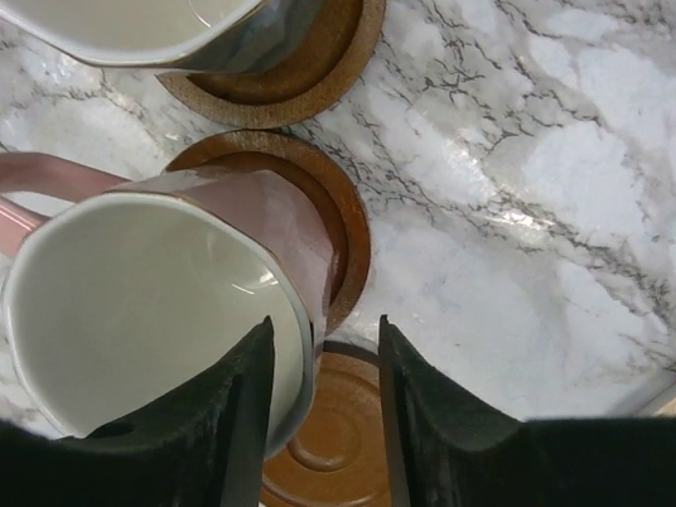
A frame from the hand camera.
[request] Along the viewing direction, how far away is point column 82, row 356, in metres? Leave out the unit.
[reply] 0.140
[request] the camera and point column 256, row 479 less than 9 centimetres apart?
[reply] No.
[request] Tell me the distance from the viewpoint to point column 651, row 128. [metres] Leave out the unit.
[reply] 0.219
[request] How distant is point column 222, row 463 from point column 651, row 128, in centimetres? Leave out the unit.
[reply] 22.8
